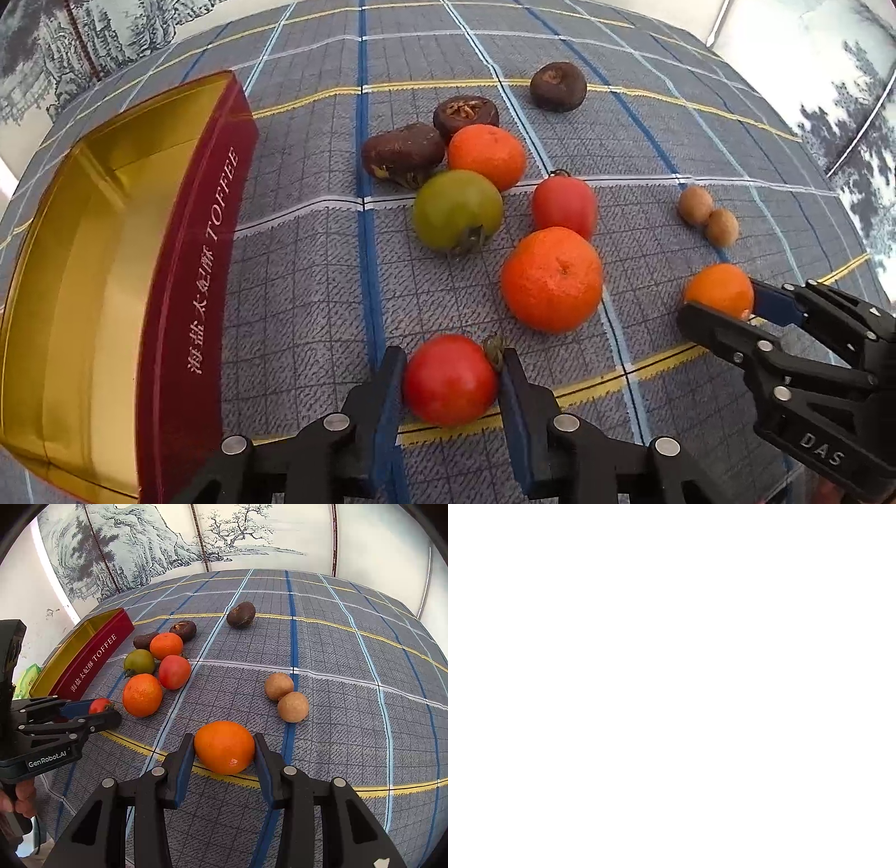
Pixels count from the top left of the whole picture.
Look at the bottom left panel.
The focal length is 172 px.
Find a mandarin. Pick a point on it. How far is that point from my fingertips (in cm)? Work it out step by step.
Where the fingertips would meet: pixel (224, 740), depth ≈ 12.9 cm
Mandarin: pixel (224, 746), depth ≈ 9.7 cm
Ahead = object depth − fingertip depth = 9.7 − 12.9 = -3.2 cm
Right of the fingertips ≈ 0.0 cm
Down from the fingertips ≈ -0.6 cm
Straight-line distance = √(ahead² + right² + down²) = √((-3.2)² + 0.0² + (-0.6)²) = 3.3 cm
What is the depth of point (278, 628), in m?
0.208
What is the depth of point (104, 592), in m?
0.655
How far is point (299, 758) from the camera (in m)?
0.111
